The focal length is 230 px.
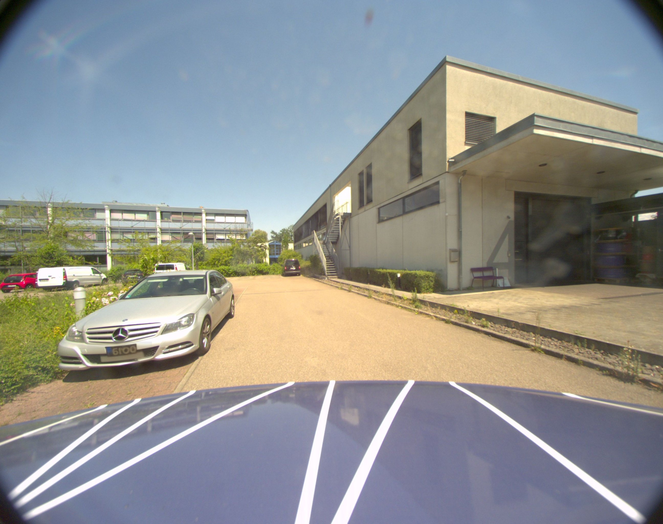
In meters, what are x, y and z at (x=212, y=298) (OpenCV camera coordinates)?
(-2.54, 0.71, 4.91)

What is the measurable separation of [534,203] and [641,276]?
5309mm

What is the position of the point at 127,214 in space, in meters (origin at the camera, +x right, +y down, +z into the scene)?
(-29.39, -7.11, 33.33)

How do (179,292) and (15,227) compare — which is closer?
(179,292)

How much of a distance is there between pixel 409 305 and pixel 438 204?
4.70 metres

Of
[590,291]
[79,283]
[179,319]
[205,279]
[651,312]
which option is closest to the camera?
[179,319]

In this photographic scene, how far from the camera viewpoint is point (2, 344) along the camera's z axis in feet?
12.2

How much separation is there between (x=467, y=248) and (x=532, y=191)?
4.41m

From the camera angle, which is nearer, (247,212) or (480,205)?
(480,205)

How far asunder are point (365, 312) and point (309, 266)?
17.5 metres

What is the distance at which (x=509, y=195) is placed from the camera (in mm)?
9993

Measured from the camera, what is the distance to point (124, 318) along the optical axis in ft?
11.8

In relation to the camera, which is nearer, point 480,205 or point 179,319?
point 179,319

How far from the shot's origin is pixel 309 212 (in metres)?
35.4

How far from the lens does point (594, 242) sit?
461 inches

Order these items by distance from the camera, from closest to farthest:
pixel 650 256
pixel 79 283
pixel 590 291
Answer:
pixel 590 291 → pixel 650 256 → pixel 79 283

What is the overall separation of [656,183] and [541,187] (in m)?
5.17

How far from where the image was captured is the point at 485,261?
9.71m

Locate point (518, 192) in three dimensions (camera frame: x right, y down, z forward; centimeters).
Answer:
(809, -315, 1016)

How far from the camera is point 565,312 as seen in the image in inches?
243

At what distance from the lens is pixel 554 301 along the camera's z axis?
7.49m

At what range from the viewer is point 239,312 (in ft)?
26.7

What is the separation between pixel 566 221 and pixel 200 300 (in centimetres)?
1619
